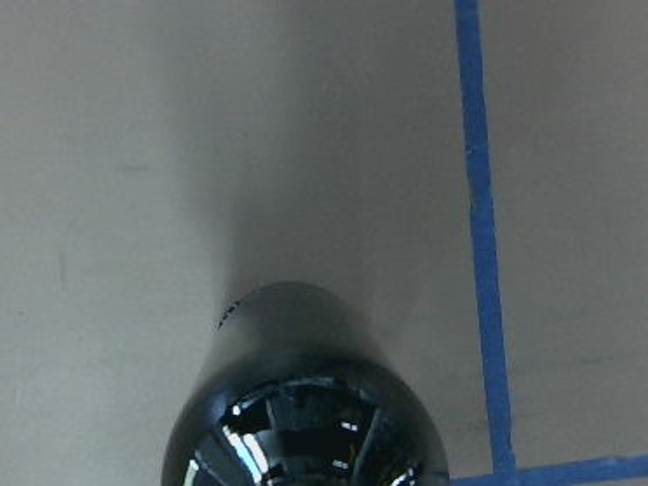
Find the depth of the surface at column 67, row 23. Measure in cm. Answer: 33.1
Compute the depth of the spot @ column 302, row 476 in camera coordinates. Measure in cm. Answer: 18.4
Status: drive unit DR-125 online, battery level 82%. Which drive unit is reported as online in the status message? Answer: Drive unit DR-125.
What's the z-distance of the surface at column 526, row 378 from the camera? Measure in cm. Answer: 35.9
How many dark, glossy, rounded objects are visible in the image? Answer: There is one dark, glossy, rounded object visible.
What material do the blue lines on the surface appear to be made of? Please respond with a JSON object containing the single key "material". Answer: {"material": "adhesive tape"}
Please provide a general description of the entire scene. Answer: The image shows a plain greyish surface with blue lines running along the right side and the lower right corner. A dark, glossy, rounded object with bright reflections occupies the bottom of the view. A soft shadow extends upward across the surface from that object.
